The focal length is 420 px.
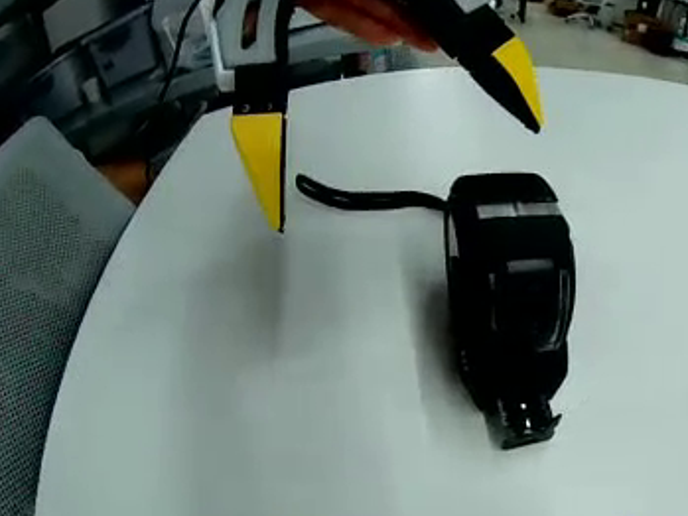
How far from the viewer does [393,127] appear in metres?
0.395

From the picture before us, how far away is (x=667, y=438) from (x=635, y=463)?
0.023 meters

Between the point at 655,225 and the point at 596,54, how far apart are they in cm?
369.1

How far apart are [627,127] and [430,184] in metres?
0.246

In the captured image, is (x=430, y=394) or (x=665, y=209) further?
(x=665, y=209)

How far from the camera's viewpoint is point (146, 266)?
1.031 ft

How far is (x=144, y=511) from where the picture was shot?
17.0 centimetres

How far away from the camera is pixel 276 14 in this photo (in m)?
0.156

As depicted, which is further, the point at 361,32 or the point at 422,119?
the point at 422,119

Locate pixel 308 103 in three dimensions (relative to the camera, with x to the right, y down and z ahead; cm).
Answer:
(-5.2, -18.9, 49.0)

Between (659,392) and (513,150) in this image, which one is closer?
(659,392)

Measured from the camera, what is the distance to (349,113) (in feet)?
1.443

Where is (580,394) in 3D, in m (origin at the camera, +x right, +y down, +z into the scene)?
(0.110, 0.063, 0.165)

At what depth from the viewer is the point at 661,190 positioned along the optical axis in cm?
26.9

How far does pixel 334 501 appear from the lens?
15.7cm

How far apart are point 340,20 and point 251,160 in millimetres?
104

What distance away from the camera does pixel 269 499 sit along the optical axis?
164mm

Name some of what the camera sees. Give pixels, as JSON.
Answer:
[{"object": "dark cord", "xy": [349, 197]}]
